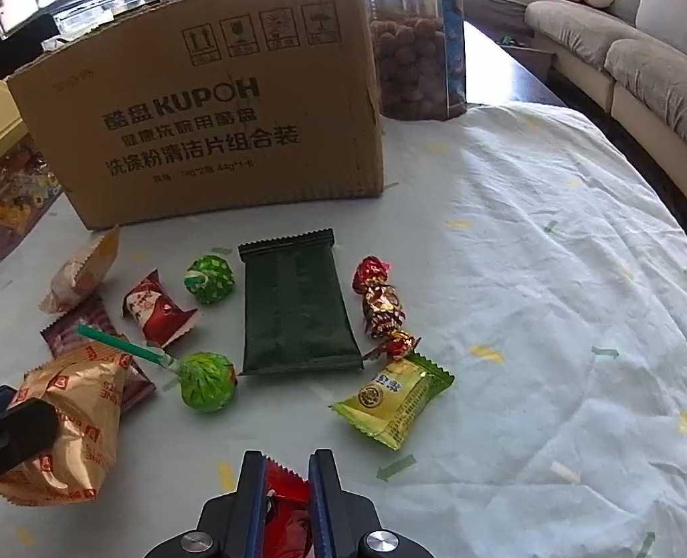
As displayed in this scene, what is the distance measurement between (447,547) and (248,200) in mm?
232

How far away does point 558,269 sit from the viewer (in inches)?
8.19

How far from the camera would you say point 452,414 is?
15.5 cm

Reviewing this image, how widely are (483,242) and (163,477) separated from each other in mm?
204

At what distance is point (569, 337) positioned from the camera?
0.578 ft

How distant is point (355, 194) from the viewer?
0.870 feet

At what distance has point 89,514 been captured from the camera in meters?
0.13

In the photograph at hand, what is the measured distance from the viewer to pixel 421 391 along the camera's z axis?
0.498 ft

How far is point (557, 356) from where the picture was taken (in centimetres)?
16.9

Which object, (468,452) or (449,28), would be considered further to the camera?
(449,28)

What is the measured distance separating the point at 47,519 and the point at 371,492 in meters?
0.15

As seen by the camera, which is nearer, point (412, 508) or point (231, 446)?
point (412, 508)

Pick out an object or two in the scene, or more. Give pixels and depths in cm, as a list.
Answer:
- red candy [284, 525]: 9.9 cm

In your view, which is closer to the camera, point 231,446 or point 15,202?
point 231,446

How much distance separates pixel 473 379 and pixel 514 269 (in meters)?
0.07

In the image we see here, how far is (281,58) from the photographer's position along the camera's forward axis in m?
0.20

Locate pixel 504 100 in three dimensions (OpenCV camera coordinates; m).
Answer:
(0.178, -0.199, 0.397)

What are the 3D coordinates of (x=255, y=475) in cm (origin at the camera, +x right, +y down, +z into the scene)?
(-2.1, 4.8, 9.1)
